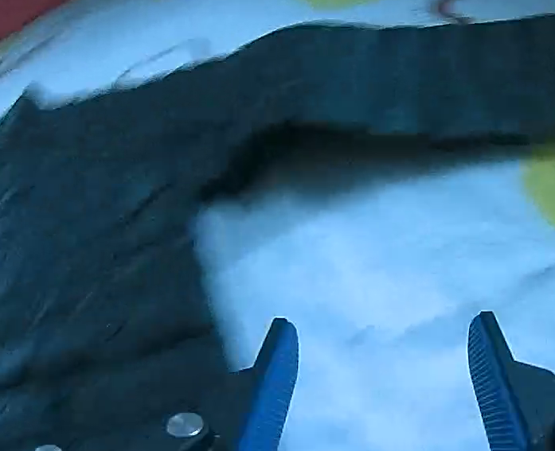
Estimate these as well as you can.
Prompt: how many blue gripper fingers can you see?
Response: two fingers

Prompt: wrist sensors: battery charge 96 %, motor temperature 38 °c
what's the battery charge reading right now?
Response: the battery charge is at 96 %.

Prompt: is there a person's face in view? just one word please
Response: no

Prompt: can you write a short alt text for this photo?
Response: a gripper's view of dark fabric lying on a pale, patterned cloth.

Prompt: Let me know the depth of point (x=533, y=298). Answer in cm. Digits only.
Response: 18.3

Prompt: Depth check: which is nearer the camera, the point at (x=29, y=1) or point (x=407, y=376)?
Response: point (x=407, y=376)

